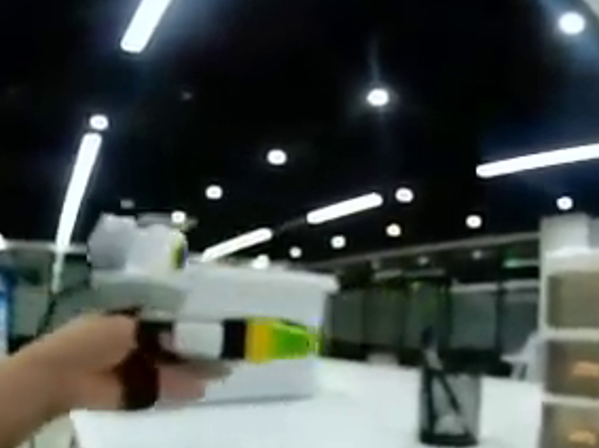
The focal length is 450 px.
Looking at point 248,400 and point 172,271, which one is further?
point 248,400

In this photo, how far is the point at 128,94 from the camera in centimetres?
359.4

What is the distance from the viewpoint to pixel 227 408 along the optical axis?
714 millimetres

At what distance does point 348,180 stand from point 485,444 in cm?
478.0

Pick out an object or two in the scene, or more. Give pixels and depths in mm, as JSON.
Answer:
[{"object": "pen cup", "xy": [449, 402], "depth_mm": 465}]

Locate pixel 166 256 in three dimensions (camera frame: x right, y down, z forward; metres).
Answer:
(-0.103, 0.021, 0.336)

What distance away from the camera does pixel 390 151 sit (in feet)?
14.55

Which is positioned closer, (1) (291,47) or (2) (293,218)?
(1) (291,47)

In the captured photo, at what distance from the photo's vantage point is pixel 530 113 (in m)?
3.32

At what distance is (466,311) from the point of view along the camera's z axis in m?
5.20

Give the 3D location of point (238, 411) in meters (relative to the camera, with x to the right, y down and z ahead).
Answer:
(-0.111, 0.302, 0.697)

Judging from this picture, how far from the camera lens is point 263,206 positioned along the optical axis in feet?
19.12

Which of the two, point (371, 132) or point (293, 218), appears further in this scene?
point (293, 218)

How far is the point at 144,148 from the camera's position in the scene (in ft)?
15.08

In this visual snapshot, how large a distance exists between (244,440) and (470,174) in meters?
4.64

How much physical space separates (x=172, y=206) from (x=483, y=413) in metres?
5.70

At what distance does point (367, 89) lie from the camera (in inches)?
137.53

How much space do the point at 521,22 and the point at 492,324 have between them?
12.473ft
